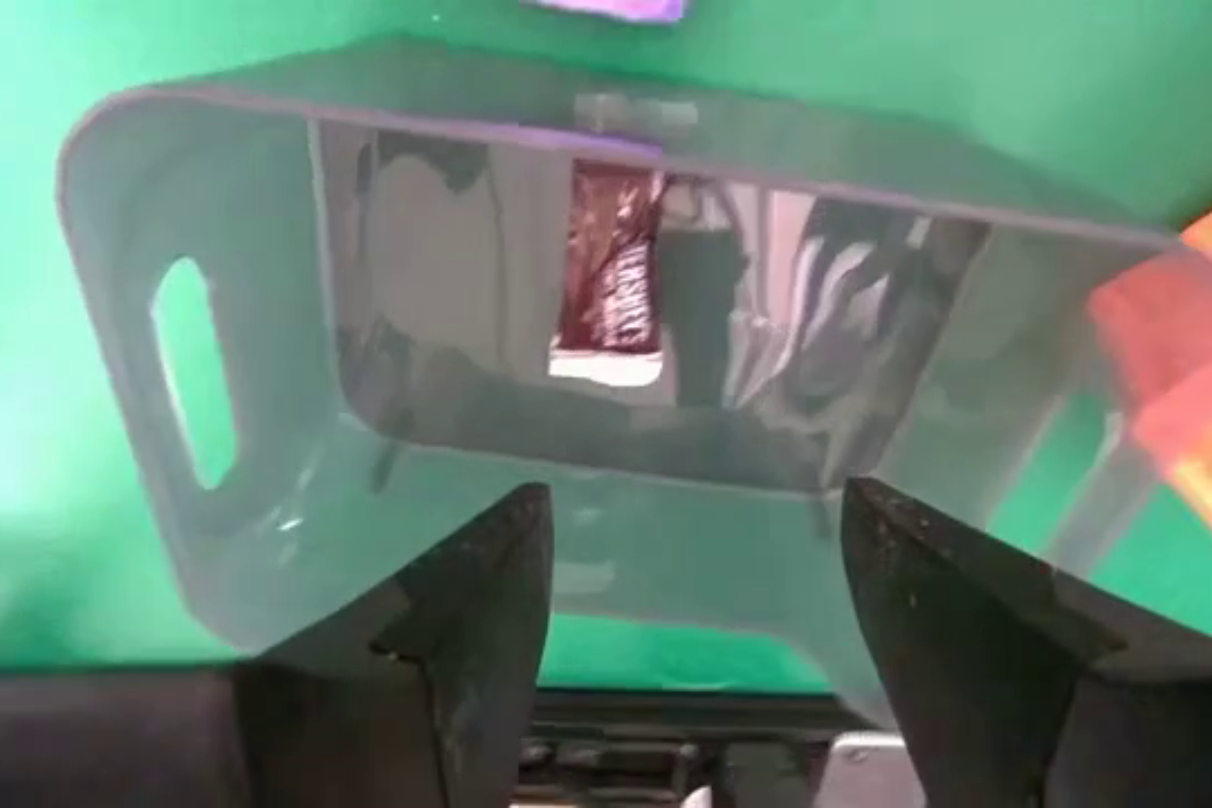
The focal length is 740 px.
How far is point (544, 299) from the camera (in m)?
0.211
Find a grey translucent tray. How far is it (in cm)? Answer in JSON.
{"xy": [470, 416], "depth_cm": 23.6}
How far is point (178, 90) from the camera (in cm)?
10.2
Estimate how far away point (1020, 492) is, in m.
0.249
